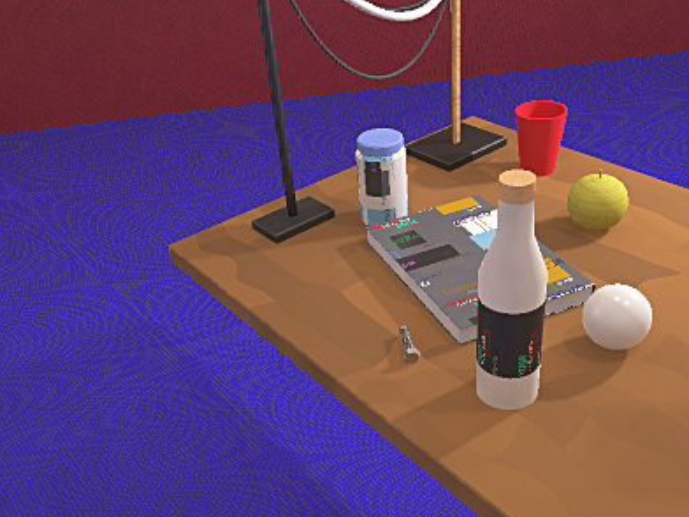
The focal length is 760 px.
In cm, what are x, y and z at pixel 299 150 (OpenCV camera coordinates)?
(-16.2, -39.0, 277.6)

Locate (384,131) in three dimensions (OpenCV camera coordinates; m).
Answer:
(0.052, -0.167, 1.015)

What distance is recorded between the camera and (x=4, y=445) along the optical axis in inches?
63.18

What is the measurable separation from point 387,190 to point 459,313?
0.791 ft

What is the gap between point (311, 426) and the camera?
1579 mm

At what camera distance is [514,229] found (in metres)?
0.640

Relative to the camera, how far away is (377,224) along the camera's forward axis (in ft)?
3.308

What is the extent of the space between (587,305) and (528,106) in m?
0.442

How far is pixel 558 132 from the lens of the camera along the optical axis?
3.583ft

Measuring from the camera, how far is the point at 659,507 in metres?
0.620

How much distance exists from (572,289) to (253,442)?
899 mm

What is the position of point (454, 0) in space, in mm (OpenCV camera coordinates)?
(155, -363, 1105)

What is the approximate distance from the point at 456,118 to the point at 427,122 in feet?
5.644

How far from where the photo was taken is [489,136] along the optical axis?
48.38 inches

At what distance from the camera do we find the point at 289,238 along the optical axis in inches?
40.96

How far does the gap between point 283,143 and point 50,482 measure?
937 millimetres

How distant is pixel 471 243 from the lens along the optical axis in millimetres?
947

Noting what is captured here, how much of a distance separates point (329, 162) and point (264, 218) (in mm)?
1627
